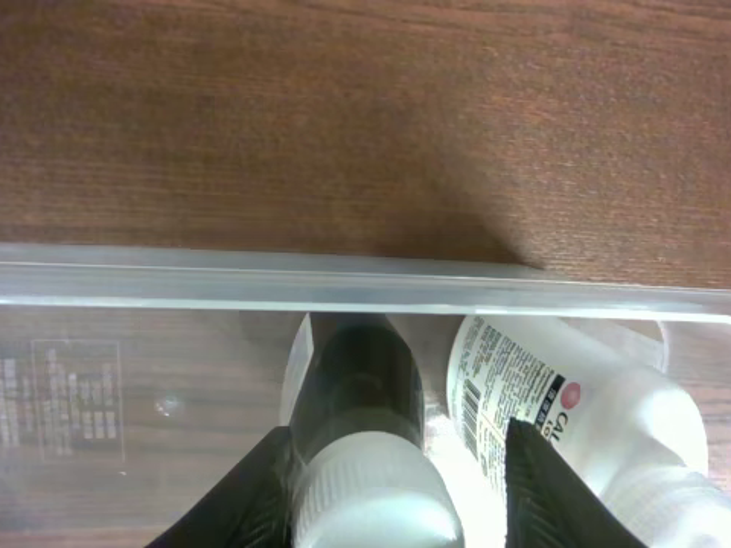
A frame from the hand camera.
Which side should the gripper move toward to decrease its distance from the white bottle @ (535, 373)?
Answer: right
To get the white bottle @ (535, 373) over to the container @ (92, 356), would it have to go right or left in the image?
Answer: left
The container @ (92, 356) is fixed in place. Closer to the camera or farther from it: which way does the white cap @ (373, 501) have to go to reach it?
Answer: farther
To get the white bottle @ (535, 373) over to the white cap @ (373, 501), would it have to move closer to the camera or farther from the camera?
Answer: closer
To bring the white bottle @ (535, 373) to the white cap @ (373, 501), is the motion to the right or to the left in the image?
Answer: left
